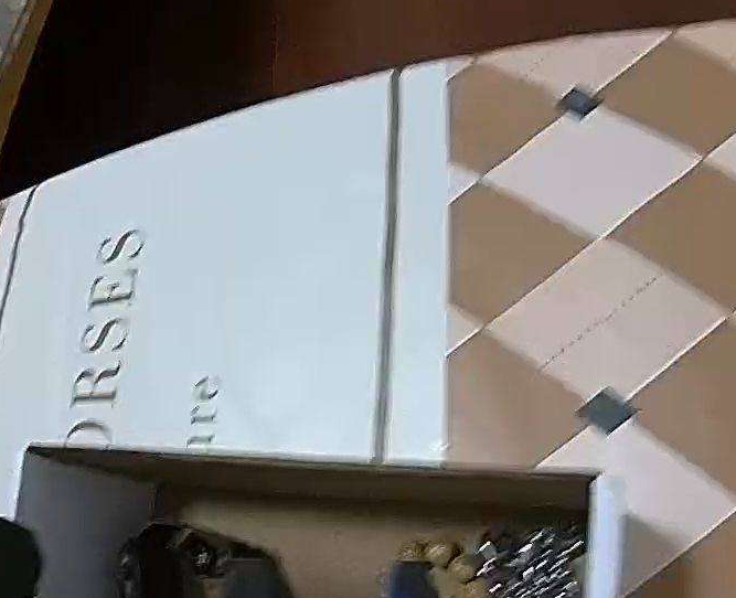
- the point at x=590, y=259 depth estimate: 22.5 centimetres
- the point at x=690, y=200 camera distance: 21.9 centimetres
- the point at x=718, y=4 camera depth: 76.8 centimetres
- range the point at x=641, y=42 to the point at x=590, y=259: 10.2 centimetres
- camera range to the point at x=569, y=258: 22.8 centimetres
